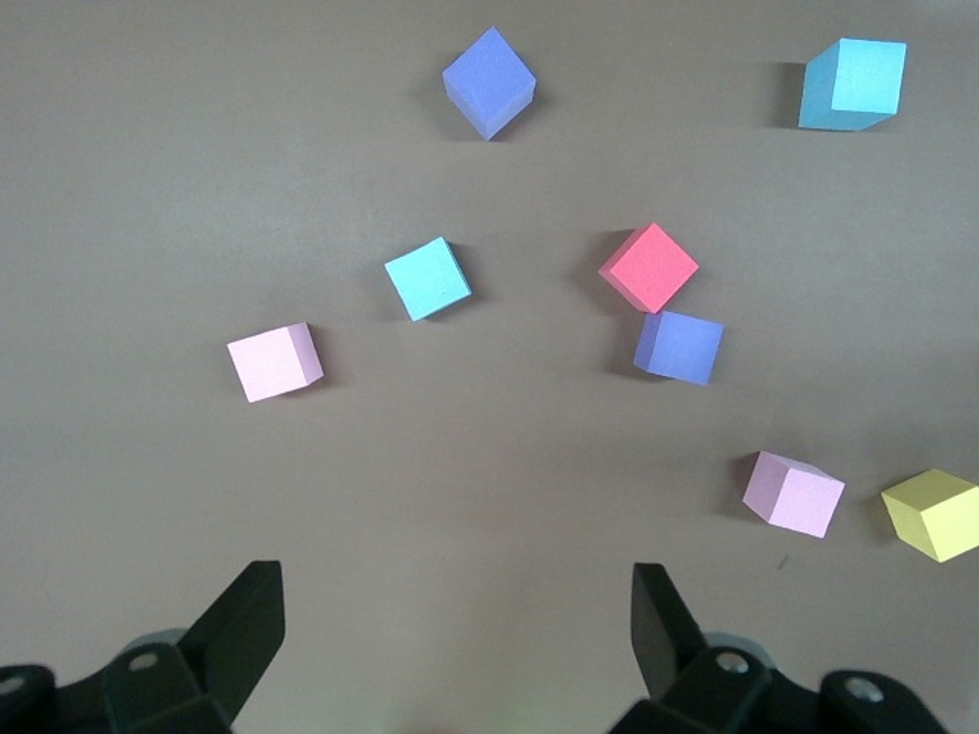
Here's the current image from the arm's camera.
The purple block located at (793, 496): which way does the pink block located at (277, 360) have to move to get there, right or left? right
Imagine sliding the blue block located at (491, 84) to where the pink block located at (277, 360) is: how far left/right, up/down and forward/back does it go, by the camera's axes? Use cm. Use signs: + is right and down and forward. (-20.3, +24.6, +3.3)
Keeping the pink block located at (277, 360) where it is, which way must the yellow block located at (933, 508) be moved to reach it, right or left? left
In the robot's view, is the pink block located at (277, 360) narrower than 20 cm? yes
